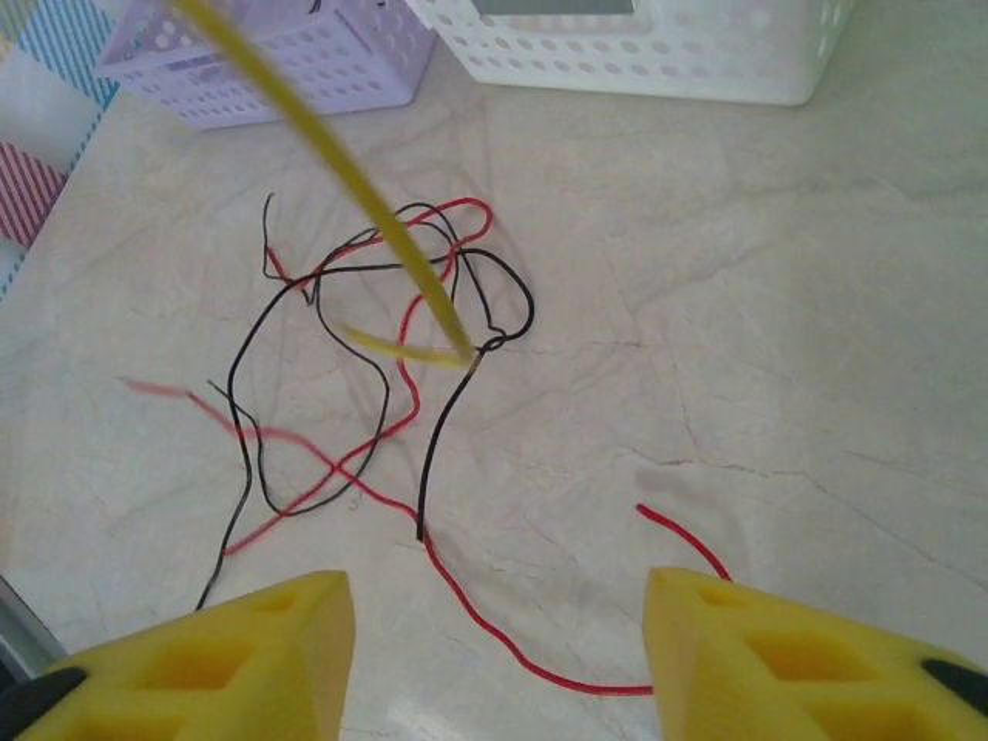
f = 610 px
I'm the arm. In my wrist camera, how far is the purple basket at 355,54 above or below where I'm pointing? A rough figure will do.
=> 84 mm up
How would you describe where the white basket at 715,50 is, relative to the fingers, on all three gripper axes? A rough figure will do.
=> 91 mm right, then 82 mm up, then 212 mm forward
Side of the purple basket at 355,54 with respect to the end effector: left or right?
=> left
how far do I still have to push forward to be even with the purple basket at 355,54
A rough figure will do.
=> 324 mm
